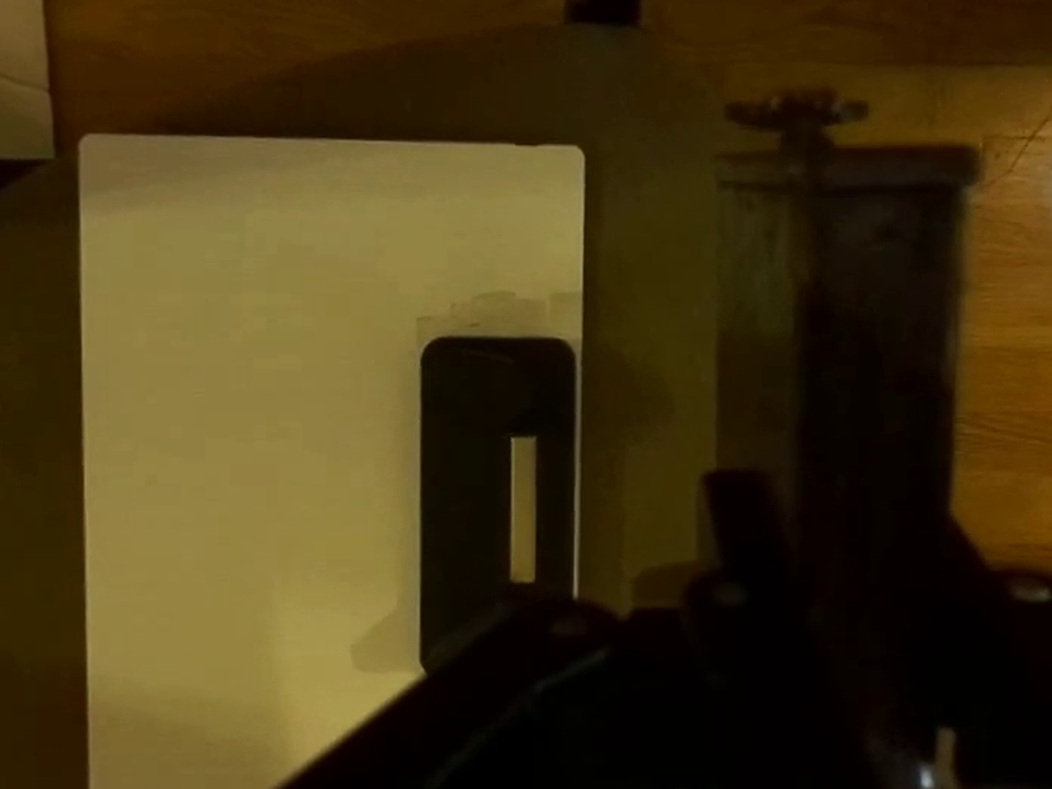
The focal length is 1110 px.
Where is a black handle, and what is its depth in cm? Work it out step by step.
Position in the image: (464, 491)
Endpoints: (420, 503), (576, 503)
Size in pixels = 576 - 420 = 156 px
Physical size ≈ 6.0 cm
Depth = focal length × physical size / size in pixels = 1110 × 6.0 / 156 = 42.7 cm
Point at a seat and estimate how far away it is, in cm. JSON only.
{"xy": [649, 250], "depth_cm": 44.2}
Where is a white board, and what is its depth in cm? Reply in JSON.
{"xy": [254, 461], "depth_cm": 44.0}
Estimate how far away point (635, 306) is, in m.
0.443
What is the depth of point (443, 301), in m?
0.436
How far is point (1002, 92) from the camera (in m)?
0.892
